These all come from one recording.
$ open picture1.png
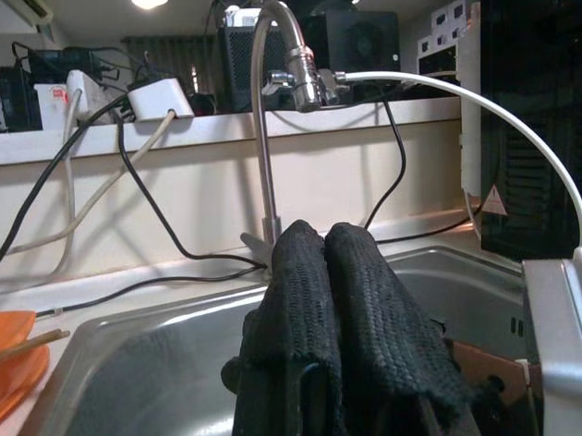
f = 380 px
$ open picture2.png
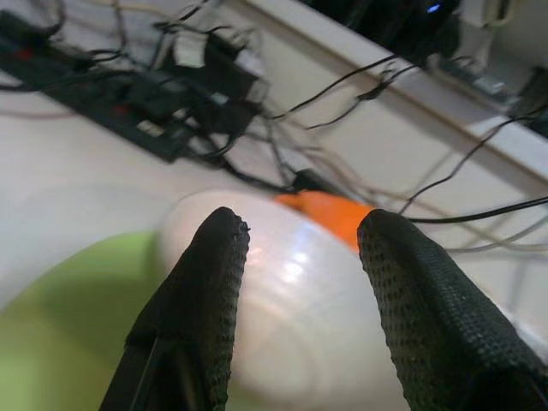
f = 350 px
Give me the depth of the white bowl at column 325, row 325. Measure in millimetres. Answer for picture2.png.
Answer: 220 millimeters
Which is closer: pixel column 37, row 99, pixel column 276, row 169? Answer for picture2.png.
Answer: pixel column 37, row 99
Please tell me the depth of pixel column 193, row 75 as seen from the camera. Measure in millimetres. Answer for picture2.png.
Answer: 523 millimeters
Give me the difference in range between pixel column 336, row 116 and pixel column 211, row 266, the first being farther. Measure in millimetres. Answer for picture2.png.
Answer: 507 millimeters
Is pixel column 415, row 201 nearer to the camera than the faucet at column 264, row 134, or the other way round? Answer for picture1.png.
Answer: the faucet at column 264, row 134
